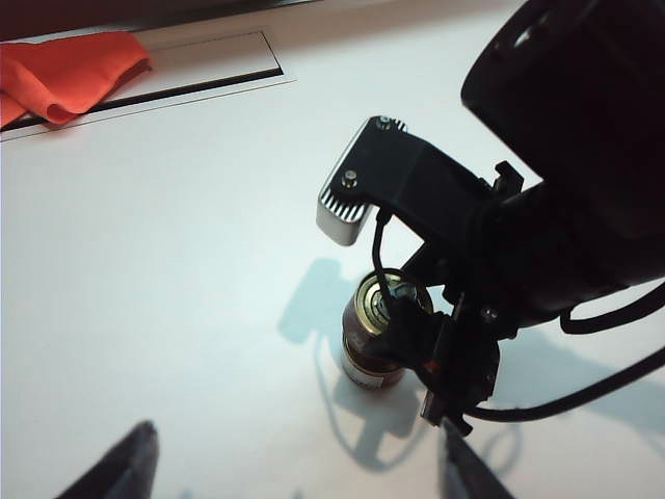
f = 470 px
**Question:** depth of the spot at pixel (75,350)
I need it in inches. Don't use digits.
**Answer:** fifteen inches

**Question:** So how far away from us is the spot at pixel (241,378) in this picture? I need it in inches. Don't use digits.
**Answer:** fourteen inches

**Question:** The spot at pixel (315,140) vs the spot at pixel (584,230): how much deeper into the scene is the first? I need it in inches. Don't use digits.
**Answer:** thirteen inches

